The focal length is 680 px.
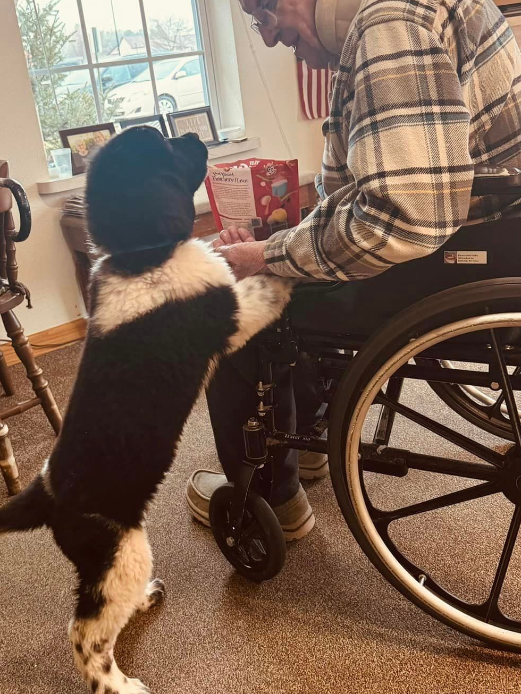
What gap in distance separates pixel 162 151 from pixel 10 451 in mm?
1062

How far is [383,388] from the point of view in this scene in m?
1.33

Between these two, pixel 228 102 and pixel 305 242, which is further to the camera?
pixel 228 102

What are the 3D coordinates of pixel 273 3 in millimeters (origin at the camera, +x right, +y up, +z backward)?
(25, 647, -1224)

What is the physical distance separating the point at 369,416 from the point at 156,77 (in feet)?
6.29

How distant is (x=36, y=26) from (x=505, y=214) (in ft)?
7.43

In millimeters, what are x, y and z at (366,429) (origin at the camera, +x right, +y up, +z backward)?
(292, -225, -1938)

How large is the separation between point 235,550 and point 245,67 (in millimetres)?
2426

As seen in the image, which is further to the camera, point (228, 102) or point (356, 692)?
point (228, 102)

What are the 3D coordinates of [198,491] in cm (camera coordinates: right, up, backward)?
(-15, -34, -164)

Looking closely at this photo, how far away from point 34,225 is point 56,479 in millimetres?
1787

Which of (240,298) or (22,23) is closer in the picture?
(240,298)

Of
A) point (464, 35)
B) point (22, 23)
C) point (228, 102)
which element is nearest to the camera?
point (464, 35)

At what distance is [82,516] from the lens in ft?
3.51

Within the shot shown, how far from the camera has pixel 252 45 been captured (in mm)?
3073

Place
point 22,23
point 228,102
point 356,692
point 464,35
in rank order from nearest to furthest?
point 464,35, point 356,692, point 22,23, point 228,102

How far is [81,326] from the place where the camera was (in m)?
2.83

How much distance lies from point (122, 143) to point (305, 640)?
944mm

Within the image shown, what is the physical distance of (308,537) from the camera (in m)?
1.55

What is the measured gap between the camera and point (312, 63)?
132cm

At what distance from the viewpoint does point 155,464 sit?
111cm

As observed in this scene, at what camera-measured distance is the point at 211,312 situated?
1132 mm

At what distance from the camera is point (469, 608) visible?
119 centimetres
